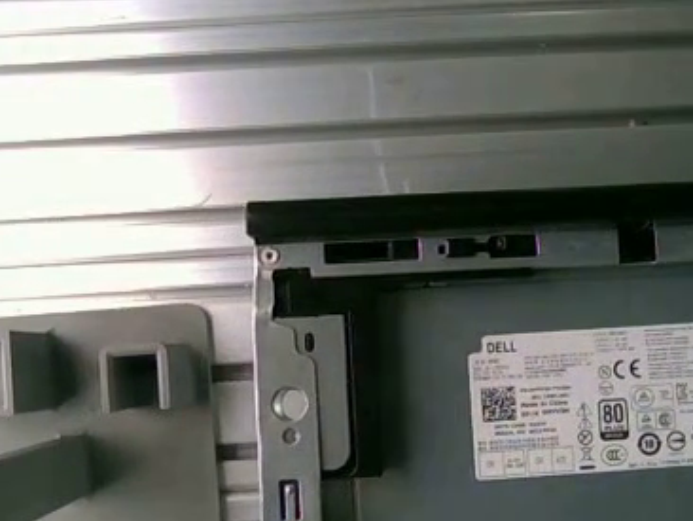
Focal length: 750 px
1. Point (x=661, y=510) or point (x=177, y=209), which one's closer?
[A] point (x=177, y=209) [B] point (x=661, y=510)
[B] point (x=661, y=510)
2. How much distance lies between point (x=177, y=209) and point (x=235, y=209), point to point?
[A] 47 mm [B] 19 mm [C] 30 mm
[C] 30 mm
3. What distance is point (x=235, y=209) from the camera at?
[A] 94 mm [B] 191 mm [C] 388 mm
[C] 388 mm
